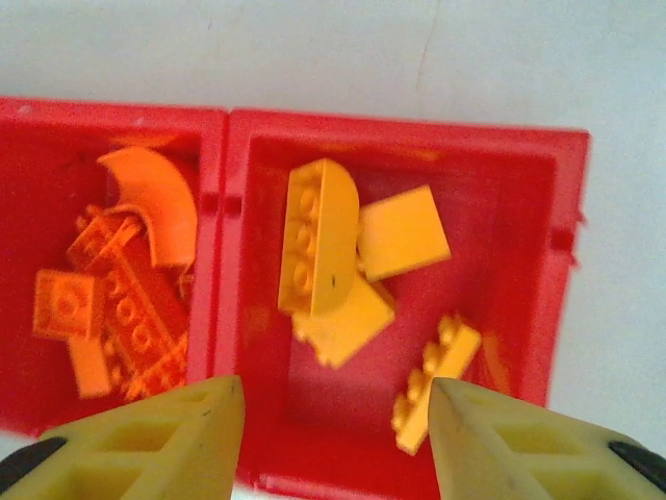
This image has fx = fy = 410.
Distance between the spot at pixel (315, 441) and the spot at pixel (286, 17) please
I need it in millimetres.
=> 223 mm
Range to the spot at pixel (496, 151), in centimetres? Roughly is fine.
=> 13 cm
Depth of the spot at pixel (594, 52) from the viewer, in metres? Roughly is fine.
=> 0.19 m
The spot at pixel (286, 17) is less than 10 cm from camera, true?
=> No
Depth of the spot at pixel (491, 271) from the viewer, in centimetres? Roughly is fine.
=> 19 cm
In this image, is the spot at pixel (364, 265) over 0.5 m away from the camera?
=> No
